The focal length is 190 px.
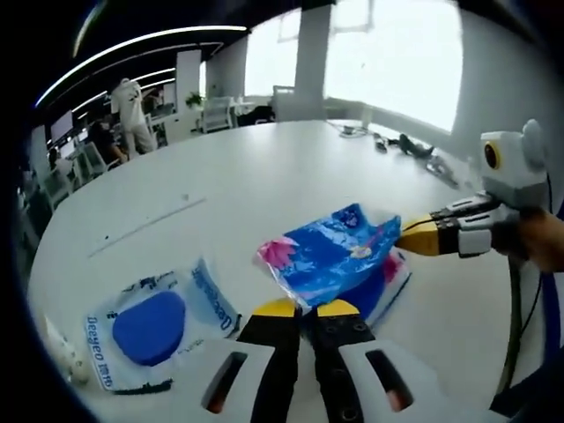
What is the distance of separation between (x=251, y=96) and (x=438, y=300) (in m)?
4.03

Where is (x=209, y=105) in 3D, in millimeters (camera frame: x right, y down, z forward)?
(-1481, -1810, 2375)

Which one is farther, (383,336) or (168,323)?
(383,336)

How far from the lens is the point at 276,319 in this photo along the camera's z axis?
81 millimetres

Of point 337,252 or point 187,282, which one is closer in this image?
point 337,252

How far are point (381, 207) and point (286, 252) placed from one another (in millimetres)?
272

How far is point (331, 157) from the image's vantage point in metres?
0.55

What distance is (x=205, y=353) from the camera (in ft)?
0.16

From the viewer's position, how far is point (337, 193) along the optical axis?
37.4 centimetres

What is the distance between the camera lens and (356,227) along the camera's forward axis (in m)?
0.18

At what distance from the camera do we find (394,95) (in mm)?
1543

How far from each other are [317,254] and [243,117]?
99.50 inches

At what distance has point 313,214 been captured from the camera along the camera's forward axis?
311mm

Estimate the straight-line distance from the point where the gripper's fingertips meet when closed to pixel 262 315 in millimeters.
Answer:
43

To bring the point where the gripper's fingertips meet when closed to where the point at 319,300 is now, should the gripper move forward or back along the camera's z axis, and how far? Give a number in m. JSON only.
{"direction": "back", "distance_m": 0.024}

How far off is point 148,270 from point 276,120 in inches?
45.29

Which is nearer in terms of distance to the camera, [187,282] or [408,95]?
[187,282]

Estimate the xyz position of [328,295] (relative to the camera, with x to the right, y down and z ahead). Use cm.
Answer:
(1.7, 4.7, 10.4)

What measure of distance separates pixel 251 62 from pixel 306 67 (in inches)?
69.79

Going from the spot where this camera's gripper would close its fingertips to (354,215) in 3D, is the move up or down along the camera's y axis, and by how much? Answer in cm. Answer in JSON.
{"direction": "up", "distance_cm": 5.2}

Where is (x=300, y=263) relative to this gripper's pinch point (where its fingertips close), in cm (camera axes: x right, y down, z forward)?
(0.2, -1.7, 0.9)

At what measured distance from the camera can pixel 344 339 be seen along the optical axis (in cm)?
6.3

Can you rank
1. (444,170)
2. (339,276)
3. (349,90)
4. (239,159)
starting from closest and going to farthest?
(339,276) < (239,159) < (444,170) < (349,90)

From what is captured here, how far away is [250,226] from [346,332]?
0.23m

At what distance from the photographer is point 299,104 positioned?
44.93 inches

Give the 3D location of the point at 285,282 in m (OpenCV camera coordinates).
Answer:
(-0.010, 0.042, 0.115)

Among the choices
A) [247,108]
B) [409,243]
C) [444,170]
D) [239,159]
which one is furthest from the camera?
[247,108]
